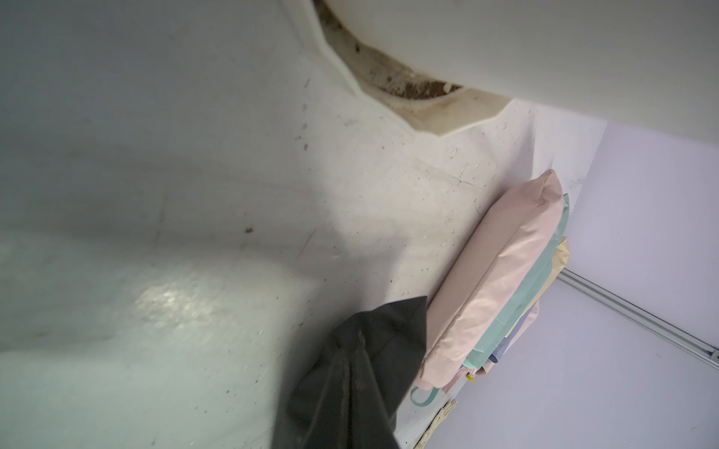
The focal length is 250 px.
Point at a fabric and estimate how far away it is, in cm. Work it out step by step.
Pixel: (507, 242)
Opposite edges: (421, 368), (555, 173)
Size in pixels = sqrt((555 - 421)**2 + (368 - 173)**2) = 237 px
Real size ~ 16.2 cm
Depth = focal length * real size / size in pixels = 250 * 16.2 / 237 = 17.1 cm
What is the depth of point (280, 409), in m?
0.142
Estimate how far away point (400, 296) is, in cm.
17.6
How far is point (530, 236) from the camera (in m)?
0.172
